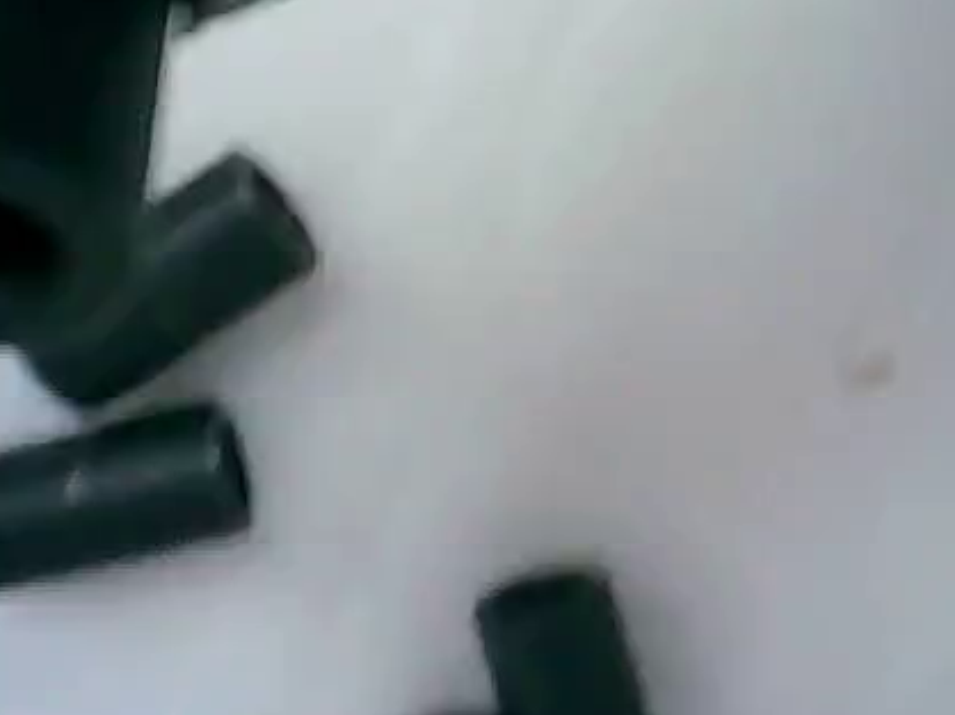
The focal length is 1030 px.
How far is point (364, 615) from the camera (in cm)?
27.4
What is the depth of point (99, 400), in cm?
27.4
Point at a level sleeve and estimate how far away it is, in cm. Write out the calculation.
Location: (94, 499)
Edges: (78, 434), (111, 562)
Apparent size = sqrt((111 - 78)^2 + (562 - 434)^2) = 132 px
Real size: about 3.3 cm
Depth = focal length * real size / apparent size = 1030 * 3.3 / 132 = 25.8 cm
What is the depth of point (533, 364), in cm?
30.2
